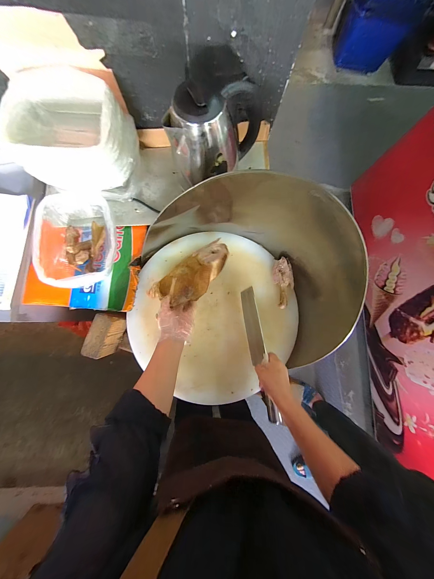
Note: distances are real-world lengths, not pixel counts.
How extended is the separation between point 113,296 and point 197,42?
1.848ft

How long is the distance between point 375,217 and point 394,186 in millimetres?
172

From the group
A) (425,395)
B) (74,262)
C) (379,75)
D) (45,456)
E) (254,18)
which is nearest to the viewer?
(254,18)

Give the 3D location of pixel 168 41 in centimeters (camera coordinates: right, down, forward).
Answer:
(-9.1, -46.8, 39.2)

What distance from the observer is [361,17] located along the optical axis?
4.876 ft

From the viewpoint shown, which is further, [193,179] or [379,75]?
[379,75]

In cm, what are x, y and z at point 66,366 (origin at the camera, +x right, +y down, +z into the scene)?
(-91.7, 46.8, 126.5)

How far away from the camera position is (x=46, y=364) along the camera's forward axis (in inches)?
49.63

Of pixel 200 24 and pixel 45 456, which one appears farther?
pixel 45 456

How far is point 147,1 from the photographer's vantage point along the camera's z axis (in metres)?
0.345

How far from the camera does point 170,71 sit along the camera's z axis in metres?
0.438

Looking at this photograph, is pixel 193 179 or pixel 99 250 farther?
pixel 99 250

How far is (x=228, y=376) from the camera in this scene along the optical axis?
57.0 centimetres

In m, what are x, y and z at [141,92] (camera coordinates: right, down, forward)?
(-0.173, -0.452, 0.478)

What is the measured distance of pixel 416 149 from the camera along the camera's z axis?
0.987m

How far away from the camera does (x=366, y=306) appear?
130.0 cm

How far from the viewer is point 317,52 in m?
1.693

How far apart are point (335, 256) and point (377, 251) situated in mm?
895

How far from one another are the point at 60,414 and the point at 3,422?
0.886 feet

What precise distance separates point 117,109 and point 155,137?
160mm

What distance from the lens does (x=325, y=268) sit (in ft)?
1.922

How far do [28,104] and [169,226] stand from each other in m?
0.387

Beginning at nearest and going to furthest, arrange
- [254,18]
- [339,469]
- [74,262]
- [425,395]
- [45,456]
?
[339,469] → [254,18] → [74,262] → [425,395] → [45,456]
